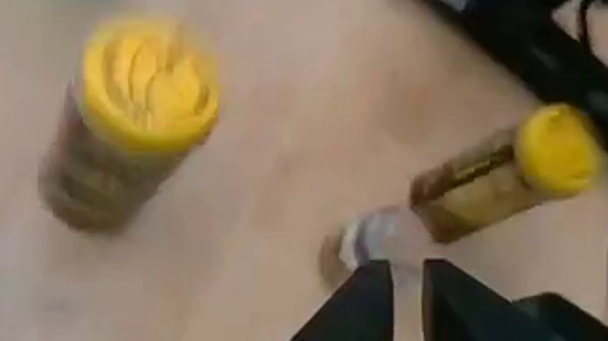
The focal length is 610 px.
Q1. Which side of the image has the yellow lid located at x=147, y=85 in it, right or left?
A) left
B) right
A1. A

Q2. Moving the yellow lid the least distance sideways to touch a side border, which border, right or left, would it touch?
A) left
B) right
A2. A

